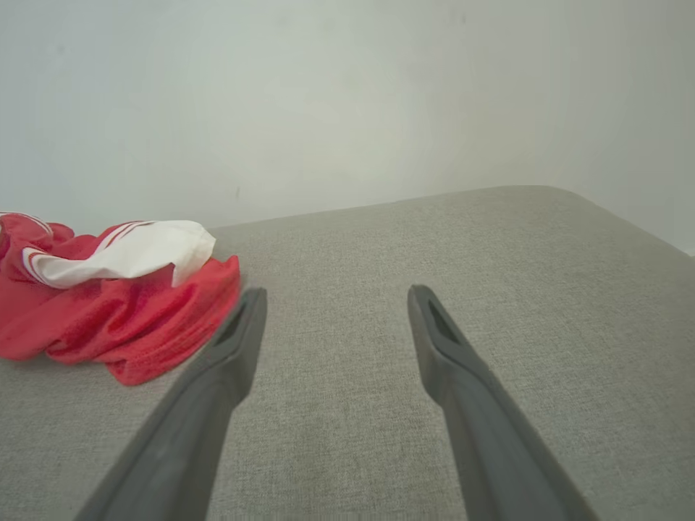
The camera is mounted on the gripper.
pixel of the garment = x=97, y=319
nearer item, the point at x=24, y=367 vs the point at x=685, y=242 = point at x=24, y=367
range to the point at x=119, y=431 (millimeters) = 198
